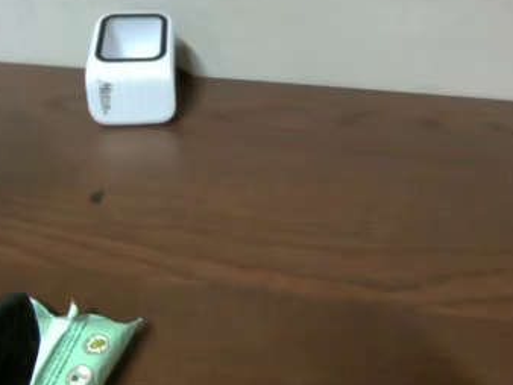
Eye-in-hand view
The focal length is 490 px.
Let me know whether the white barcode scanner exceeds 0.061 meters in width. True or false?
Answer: true
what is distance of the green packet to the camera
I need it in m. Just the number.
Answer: 0.255
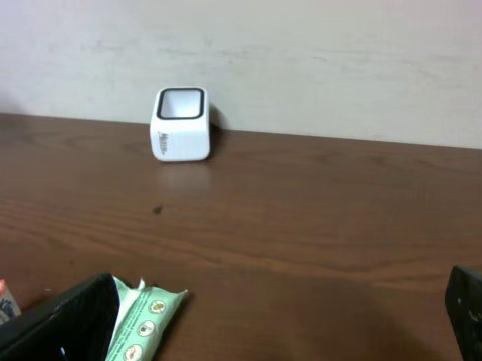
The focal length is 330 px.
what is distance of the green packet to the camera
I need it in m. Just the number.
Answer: 0.255
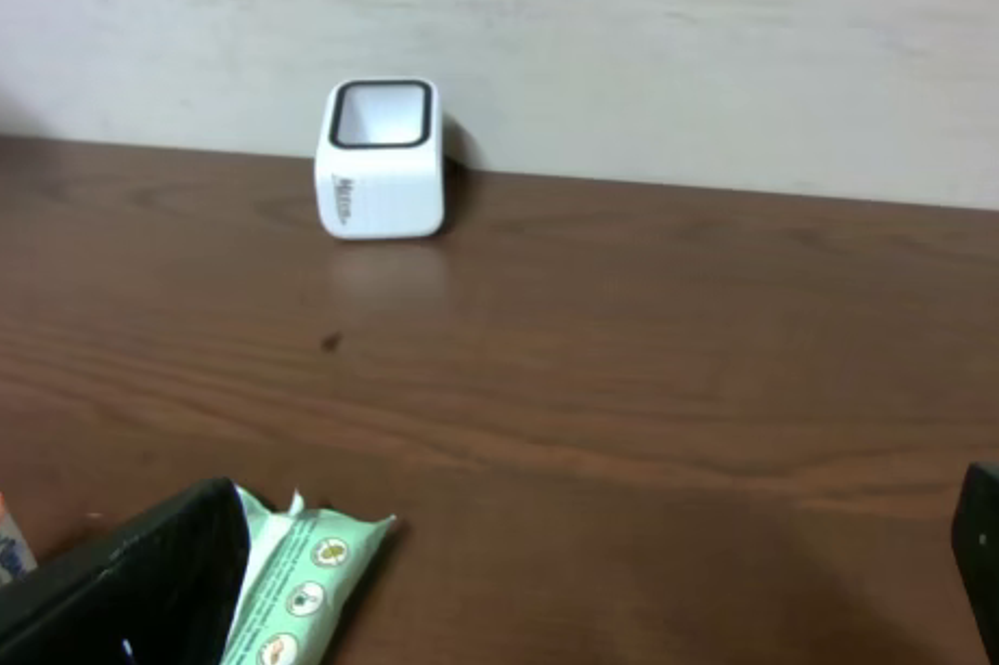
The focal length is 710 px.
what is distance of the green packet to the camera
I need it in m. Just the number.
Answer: 0.255
